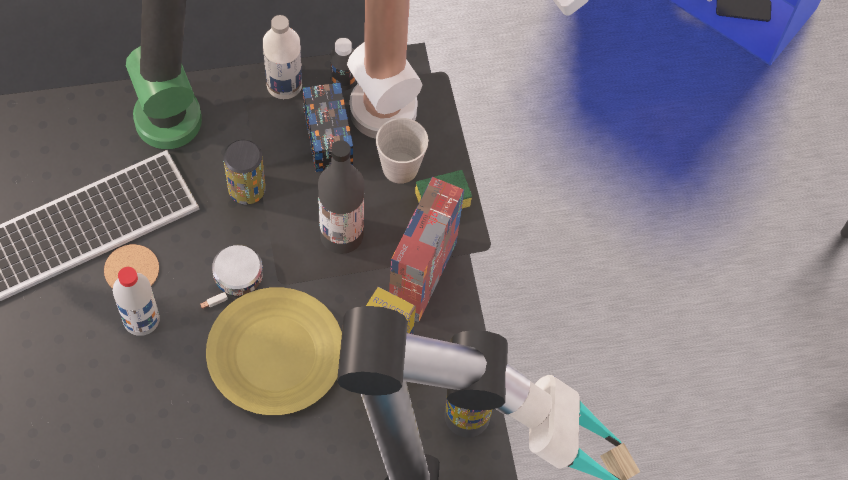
Question: Tell me the distance from the viewpoint to the bottle at pixel (135, 302). In centimetres, please.
Answer: 236

Question: Can you tell how far point (225, 342) is from the camera in centimetres?
Answer: 246

Question: closest to cam between the box at pixel (426, 244) and point (540, 418)?
Answer: point (540, 418)

Question: Depth estimate for the can at pixel (244, 171), please. In centimetres, please.
Answer: 248

Question: Between point (358, 56) and point (573, 104), which is further from where the shot was taken?
Answer: point (573, 104)

Question: What depth does the camera see point (515, 434) at in centimetres?
Answer: 334

Question: Point (206, 435) is less than 100 centimeters from camera, true? Answer yes or no.
Answer: No.

